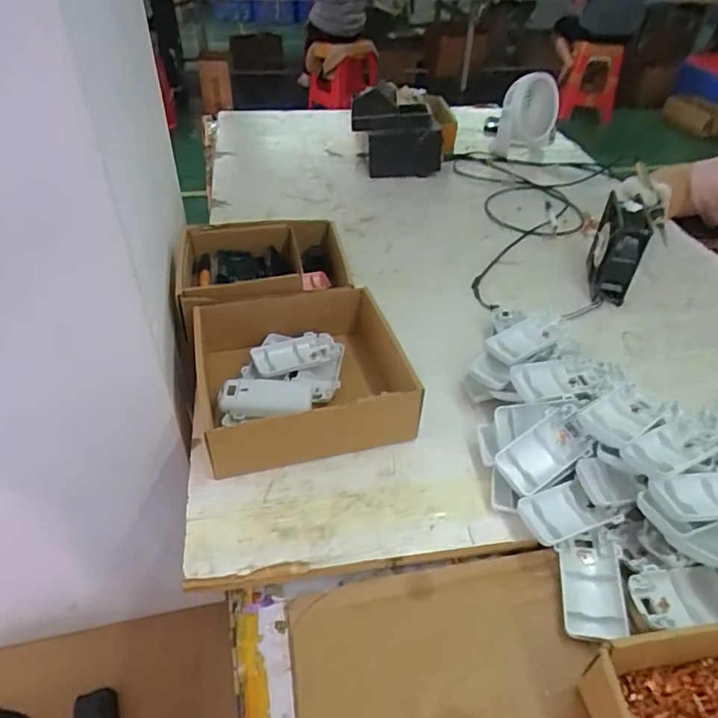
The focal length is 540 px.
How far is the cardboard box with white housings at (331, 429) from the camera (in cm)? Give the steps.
Edges: (195, 388), (423, 388)
True span ~ 24.3 cm
Span in the image = 423 - 195 = 228 px
Distance from the camera = focal length * true span / span in the image = 540 * 24.3 / 228 = 57.6 cm
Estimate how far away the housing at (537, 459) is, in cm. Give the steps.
Edges: (505, 481), (581, 427)
True span ~ 8.6 cm
Span in the image = sqrt((581 - 505)**2 + (481 - 427)**2) = 93 px
Distance from the camera = focal length * true span / span in the image = 540 * 8.6 / 93 = 49.9 cm
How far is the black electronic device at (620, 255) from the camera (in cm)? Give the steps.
Edges: (628, 202), (592, 300)
True span ~ 14.6 cm
Span in the image = sqrt((628 - 592)**2 + (300 - 202)**2) = 104 px
Distance from the camera = focal length * true span / span in the image = 540 * 14.6 / 104 = 75.8 cm
